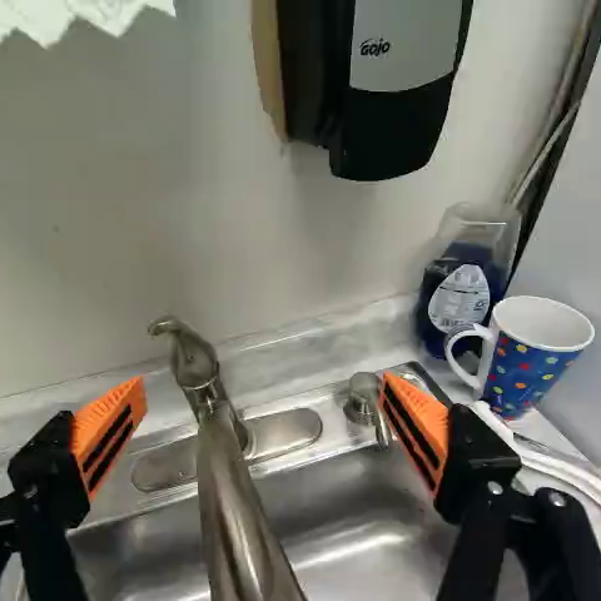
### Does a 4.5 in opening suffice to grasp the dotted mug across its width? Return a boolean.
true

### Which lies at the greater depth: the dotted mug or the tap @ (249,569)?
the dotted mug

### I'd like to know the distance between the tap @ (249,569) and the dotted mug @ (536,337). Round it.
14 in

